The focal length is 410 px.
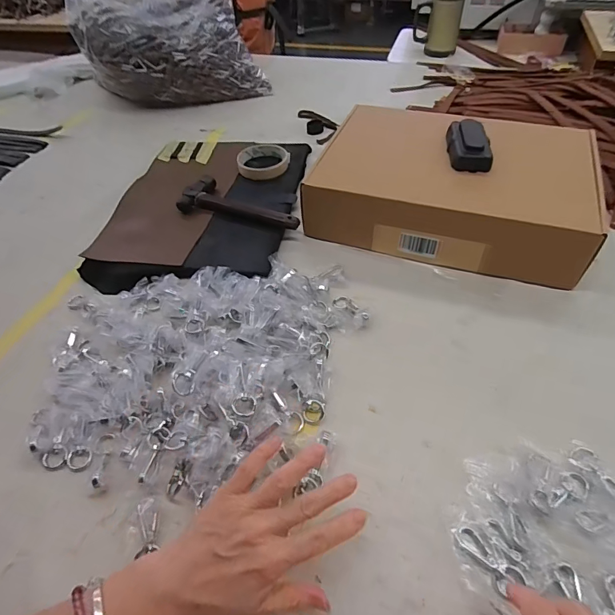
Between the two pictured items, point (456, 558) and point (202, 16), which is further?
point (202, 16)

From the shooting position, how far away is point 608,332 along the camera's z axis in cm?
44.7

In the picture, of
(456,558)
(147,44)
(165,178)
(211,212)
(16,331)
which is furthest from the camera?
(147,44)

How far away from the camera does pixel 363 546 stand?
329mm

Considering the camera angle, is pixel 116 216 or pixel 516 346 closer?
pixel 516 346

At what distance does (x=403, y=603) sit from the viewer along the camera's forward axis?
304 millimetres

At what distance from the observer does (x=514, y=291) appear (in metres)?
0.50

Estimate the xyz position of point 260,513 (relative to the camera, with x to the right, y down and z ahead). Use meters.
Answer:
(-0.033, 0.146, 0.291)

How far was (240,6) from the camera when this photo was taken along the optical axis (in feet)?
4.65

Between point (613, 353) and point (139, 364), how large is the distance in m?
0.50

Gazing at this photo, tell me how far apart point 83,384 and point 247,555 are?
25.8 centimetres

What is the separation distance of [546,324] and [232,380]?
0.35m

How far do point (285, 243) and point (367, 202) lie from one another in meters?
0.13

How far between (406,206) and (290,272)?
171 mm

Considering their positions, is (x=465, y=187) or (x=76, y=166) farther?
(x=76, y=166)

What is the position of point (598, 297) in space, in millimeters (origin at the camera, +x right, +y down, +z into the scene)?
(342, -12, 481)

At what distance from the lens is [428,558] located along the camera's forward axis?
320 mm

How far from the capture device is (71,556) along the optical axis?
1.109ft

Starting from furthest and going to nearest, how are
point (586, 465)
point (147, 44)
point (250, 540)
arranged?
1. point (147, 44)
2. point (586, 465)
3. point (250, 540)

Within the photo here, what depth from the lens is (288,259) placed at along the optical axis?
0.55 metres

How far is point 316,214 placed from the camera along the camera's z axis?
0.56 meters

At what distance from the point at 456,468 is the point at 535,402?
4.28 inches

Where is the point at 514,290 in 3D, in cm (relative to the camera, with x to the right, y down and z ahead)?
(25.3, -2.1, 50.1)
